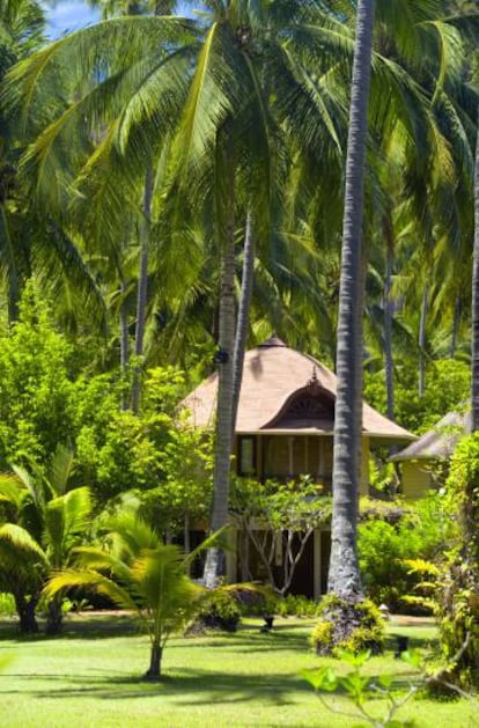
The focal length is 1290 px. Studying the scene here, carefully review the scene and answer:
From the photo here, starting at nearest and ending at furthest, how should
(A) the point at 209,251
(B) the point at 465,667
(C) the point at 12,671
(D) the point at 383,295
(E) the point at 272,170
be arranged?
(B) the point at 465,667, (C) the point at 12,671, (E) the point at 272,170, (A) the point at 209,251, (D) the point at 383,295

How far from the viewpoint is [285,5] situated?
21.2 m

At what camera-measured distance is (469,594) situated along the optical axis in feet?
41.2

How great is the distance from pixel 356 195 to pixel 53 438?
373 inches

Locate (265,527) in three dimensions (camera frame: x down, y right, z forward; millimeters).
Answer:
(3671, 586, 28953)

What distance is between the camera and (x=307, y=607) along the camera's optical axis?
89.2 ft

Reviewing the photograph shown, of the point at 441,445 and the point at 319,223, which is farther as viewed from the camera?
the point at 441,445

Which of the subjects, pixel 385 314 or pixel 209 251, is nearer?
pixel 209 251

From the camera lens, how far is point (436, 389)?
43250mm

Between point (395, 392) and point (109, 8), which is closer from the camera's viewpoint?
point (109, 8)

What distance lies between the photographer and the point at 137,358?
2795cm

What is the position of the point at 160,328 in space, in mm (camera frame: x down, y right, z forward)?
(-1149, -2539, 41219)

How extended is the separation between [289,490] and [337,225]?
33.4 ft

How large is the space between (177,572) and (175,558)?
0.75 feet

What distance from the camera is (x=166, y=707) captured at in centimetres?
1209

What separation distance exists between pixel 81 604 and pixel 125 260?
13.3m

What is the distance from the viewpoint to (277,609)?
1063 inches

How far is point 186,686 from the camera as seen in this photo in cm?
1378

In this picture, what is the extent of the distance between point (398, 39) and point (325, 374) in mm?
14843

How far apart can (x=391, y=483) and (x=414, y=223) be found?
18.3 metres

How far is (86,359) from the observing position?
29.7 m

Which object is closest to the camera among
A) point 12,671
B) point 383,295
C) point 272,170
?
point 12,671

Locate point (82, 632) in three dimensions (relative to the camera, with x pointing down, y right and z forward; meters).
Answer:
(4.60, -2.68, 22.03)
